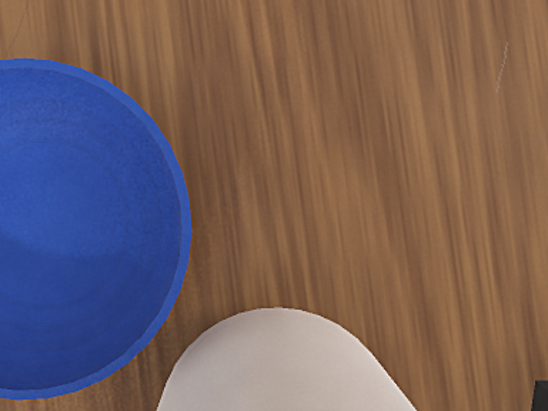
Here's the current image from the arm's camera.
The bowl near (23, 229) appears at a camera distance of 23.8cm.
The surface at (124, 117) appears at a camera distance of 22.3cm.
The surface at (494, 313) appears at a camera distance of 25.2cm.
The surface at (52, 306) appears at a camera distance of 23.9cm.
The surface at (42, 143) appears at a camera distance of 23.8cm.
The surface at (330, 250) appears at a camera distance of 24.8cm.
